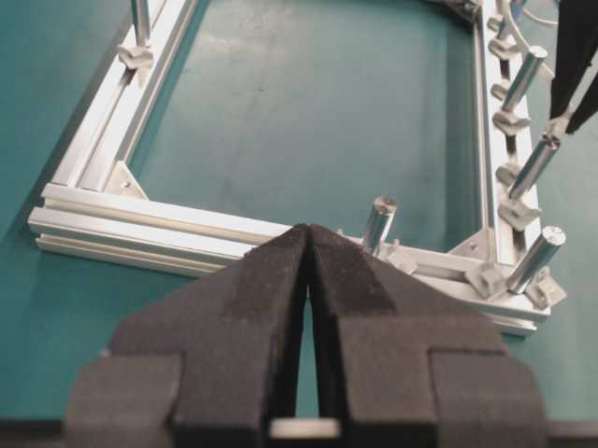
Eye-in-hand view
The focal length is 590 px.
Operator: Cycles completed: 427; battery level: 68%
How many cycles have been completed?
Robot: 427 cycles have been completed.
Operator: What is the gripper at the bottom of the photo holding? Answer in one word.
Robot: Nothing
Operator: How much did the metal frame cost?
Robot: The photo doesn't show what the frame cost, so I can't tell.
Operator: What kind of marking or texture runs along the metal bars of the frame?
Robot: Long straight grooves run along the length of the bars.
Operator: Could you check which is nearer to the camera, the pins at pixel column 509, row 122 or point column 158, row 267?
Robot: It's point column 158, row 267.
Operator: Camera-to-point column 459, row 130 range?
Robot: About 17.8 in from the camera.
